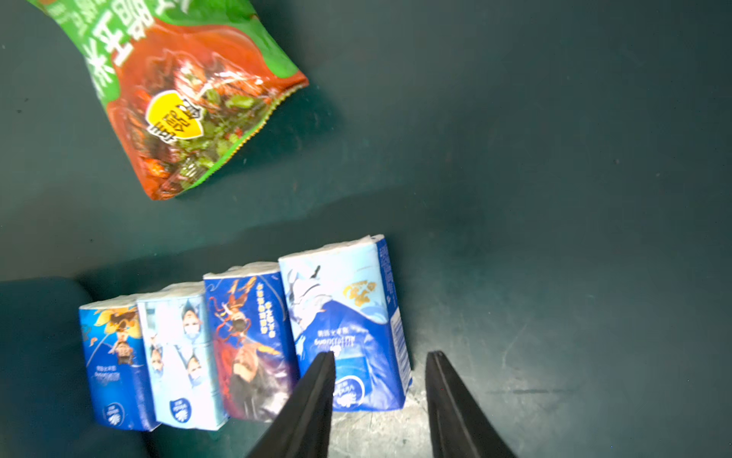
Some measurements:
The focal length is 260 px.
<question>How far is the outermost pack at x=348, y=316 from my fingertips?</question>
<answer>2.9 cm</answer>
